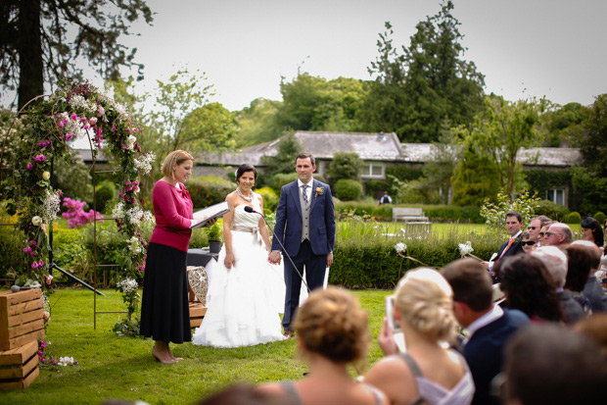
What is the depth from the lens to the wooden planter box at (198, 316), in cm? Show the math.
Edges: (195, 302), (195, 328)
Physical span parallel to the image plane ≈ 38.0 cm
Span in pixels = 328 − 302 = 26 px
Focal length ≈ 520 px
Distance from the camera = focal length × physical span / span in pixels = 520 × 38.0 / 26 = 760.0 cm
